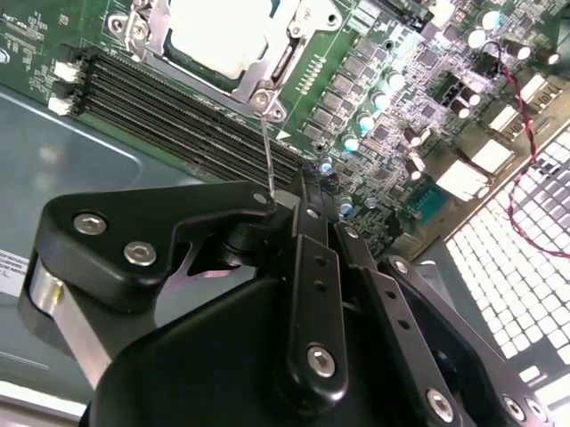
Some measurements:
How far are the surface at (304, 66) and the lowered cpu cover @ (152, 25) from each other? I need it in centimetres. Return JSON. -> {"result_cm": 7.8}
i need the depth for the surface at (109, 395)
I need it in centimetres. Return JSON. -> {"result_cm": 5.1}
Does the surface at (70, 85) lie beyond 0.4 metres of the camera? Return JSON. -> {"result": false}
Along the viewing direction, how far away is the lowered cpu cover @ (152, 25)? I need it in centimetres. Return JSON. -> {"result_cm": 17.3}
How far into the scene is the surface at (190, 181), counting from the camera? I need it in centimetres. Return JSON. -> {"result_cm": 22.4}
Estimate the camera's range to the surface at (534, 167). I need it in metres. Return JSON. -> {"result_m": 0.170}
